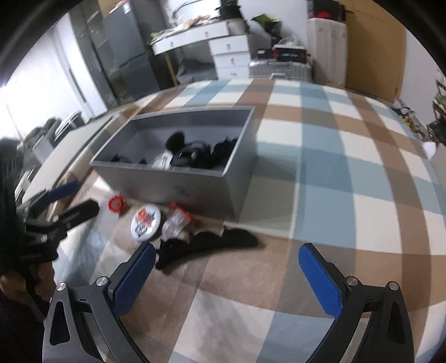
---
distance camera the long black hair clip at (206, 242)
0.138 meters

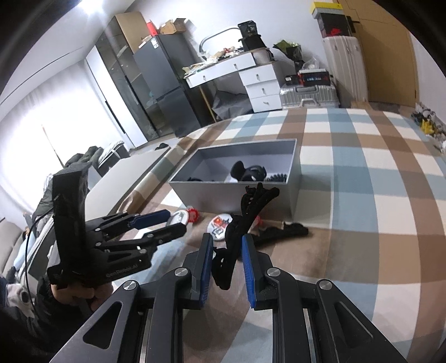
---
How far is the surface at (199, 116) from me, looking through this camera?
1.918 meters

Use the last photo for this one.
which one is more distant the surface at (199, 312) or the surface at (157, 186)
the surface at (157, 186)

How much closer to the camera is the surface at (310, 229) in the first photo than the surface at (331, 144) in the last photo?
0.147 meters

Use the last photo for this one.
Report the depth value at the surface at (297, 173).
0.220 meters

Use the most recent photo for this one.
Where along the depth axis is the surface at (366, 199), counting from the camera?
0.176 meters

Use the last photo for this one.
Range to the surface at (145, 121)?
2.363 meters

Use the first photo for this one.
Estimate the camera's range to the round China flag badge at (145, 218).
0.166 meters

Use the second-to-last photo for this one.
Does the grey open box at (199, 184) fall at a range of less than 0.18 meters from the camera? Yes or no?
yes

